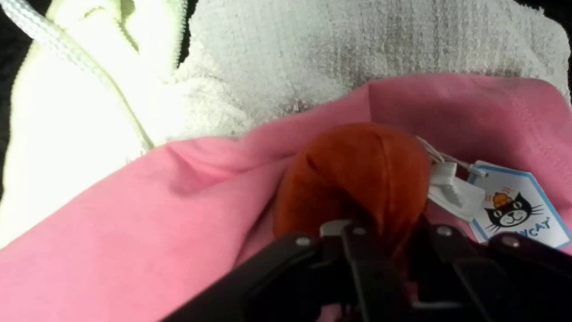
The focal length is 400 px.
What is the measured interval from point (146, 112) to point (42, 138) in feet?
0.202

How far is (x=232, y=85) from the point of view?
20.7cm

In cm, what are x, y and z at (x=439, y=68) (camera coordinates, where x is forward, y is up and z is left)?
(19.0, 4.5, -7.5)

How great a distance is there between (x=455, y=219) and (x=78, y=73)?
0.682 ft

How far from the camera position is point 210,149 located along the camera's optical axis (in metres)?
0.196

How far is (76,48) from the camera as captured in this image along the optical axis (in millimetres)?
224

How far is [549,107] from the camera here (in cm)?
17.3

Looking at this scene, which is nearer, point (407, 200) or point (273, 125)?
point (407, 200)

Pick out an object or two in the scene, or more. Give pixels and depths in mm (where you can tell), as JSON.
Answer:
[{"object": "white towel", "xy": [327, 38], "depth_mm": 193}, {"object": "orange-red radish", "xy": [360, 171], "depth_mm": 147}, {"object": "white rope", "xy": [53, 38]}, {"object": "pale yellow cloth", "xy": [56, 119], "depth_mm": 226}, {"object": "pink cloth", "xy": [185, 217], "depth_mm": 188}]

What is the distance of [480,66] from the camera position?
0.187m

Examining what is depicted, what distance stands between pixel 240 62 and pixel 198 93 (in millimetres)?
30

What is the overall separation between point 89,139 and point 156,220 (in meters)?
0.070

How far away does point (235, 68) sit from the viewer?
0.205m

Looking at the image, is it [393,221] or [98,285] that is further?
[98,285]

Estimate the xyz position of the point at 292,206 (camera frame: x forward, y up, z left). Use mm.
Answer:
(160, -18, -3)

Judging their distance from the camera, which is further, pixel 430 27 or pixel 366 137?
pixel 430 27

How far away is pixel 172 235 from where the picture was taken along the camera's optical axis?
0.618 feet

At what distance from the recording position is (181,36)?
0.226 m
